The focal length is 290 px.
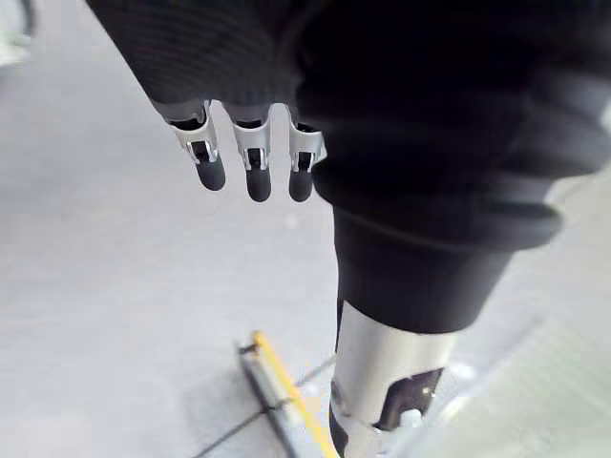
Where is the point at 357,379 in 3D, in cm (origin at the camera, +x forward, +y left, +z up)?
(7.3, -1.1, -3.6)

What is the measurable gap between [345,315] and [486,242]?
0.036m

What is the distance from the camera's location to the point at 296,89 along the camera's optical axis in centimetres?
5.7

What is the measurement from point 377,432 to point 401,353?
45mm

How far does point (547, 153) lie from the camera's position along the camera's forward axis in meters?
0.042

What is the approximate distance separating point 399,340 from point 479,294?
1.9 centimetres

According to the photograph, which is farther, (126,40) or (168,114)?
(168,114)

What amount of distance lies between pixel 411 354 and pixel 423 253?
27 mm

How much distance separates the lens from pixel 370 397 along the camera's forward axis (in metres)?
0.079

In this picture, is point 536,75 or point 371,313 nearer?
point 536,75

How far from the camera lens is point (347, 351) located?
73mm

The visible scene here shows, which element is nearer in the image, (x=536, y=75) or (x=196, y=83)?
(x=536, y=75)

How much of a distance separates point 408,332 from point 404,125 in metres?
0.041

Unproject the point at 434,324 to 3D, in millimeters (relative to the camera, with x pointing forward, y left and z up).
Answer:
(58, -24, -17)

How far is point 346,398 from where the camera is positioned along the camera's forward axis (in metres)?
0.084

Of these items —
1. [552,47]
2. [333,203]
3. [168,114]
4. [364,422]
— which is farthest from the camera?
[168,114]

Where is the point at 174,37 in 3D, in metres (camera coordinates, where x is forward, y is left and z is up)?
(0.051, 0.025, 0.036)

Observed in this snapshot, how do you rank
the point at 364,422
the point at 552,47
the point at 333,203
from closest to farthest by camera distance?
the point at 552,47 → the point at 333,203 → the point at 364,422

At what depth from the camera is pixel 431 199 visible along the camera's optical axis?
4.6 cm

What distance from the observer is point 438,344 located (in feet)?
0.205

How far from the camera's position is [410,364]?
6.5cm

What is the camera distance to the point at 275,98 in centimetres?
6.5
